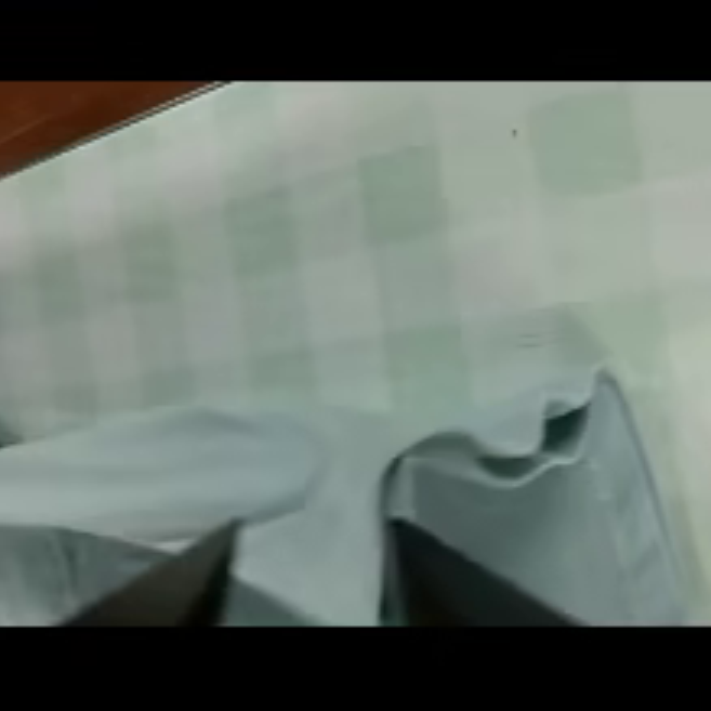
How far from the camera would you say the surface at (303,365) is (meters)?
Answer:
0.367
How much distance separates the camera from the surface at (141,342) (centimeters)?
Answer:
41.7
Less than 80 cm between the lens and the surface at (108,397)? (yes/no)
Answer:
yes
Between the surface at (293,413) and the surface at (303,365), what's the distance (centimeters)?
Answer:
2.6
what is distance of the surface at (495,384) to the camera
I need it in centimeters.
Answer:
32.1
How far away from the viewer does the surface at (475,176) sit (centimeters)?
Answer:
32.1
